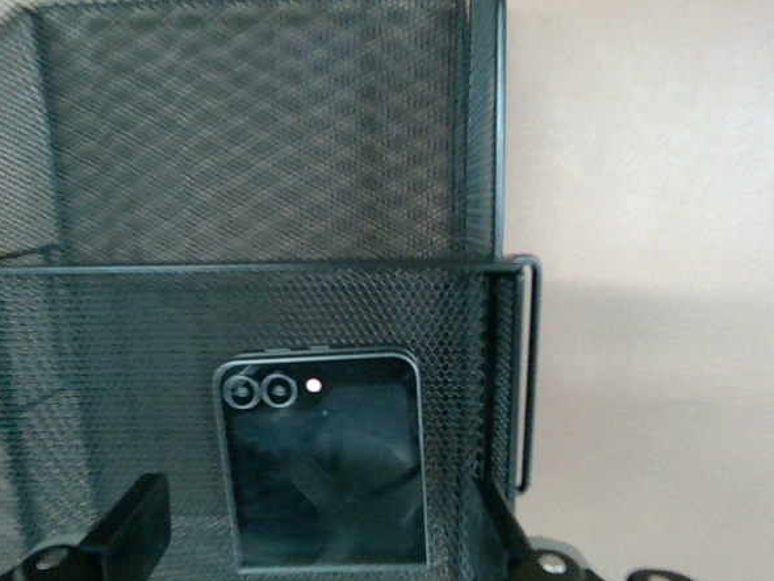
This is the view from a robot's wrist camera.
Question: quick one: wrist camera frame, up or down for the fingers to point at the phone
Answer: up

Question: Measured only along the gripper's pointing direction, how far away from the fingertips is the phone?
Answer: around 1.0 inches

